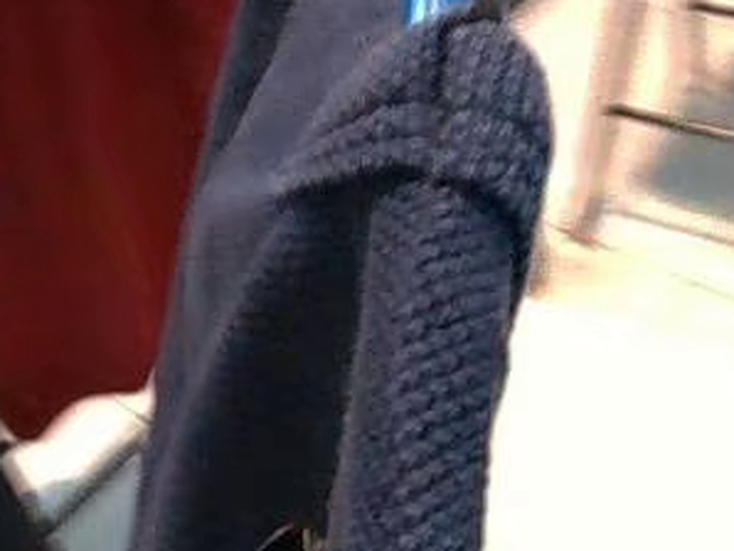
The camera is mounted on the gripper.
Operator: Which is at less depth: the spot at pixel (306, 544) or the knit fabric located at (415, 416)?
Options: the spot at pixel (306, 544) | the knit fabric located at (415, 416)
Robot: the knit fabric located at (415, 416)
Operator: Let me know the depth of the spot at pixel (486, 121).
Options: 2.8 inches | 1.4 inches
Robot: 2.8 inches
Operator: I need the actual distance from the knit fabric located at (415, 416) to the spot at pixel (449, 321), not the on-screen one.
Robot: 0.3 inches
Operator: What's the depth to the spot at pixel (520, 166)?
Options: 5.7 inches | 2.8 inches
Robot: 2.8 inches
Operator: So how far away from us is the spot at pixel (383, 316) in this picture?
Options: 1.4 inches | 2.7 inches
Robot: 2.7 inches
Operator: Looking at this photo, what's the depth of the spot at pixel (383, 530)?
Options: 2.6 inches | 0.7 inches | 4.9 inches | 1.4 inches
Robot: 2.6 inches
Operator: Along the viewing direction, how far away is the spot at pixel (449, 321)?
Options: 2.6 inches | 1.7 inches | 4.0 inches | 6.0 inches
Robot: 2.6 inches
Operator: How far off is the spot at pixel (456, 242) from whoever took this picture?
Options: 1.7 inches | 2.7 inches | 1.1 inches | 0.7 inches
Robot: 2.7 inches
